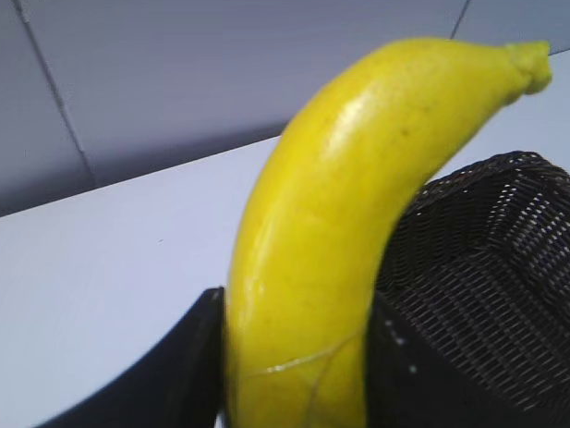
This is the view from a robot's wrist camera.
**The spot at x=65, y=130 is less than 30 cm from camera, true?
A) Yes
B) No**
B) No

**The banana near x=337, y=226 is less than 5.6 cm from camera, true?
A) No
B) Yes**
A) No

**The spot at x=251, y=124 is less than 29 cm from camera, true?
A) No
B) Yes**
A) No

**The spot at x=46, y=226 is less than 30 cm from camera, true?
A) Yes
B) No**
B) No

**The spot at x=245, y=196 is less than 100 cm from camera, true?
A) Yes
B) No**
A) Yes

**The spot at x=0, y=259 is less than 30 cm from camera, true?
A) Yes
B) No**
B) No

